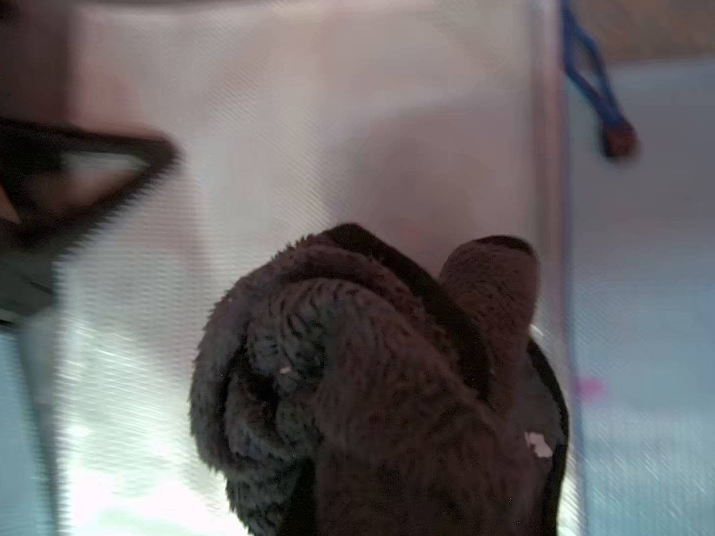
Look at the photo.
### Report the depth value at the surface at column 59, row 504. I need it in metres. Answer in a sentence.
The surface at column 59, row 504 sits about 0.189 m away.

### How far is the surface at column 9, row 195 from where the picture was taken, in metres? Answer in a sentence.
The camera is 0.139 m from the surface at column 9, row 195.

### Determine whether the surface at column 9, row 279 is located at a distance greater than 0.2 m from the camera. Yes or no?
No.

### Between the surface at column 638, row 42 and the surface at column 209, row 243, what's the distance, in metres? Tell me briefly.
Roughly 0.233 m.

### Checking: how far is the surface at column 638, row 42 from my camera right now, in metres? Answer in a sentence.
It's roughly 0.156 m from the lens.

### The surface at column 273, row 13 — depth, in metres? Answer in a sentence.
It's about 0.174 m away.

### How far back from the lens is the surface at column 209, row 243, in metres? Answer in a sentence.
The surface at column 209, row 243 sits about 0.178 m away.

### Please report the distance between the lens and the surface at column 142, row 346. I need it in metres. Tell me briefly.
Roughly 0.182 m.

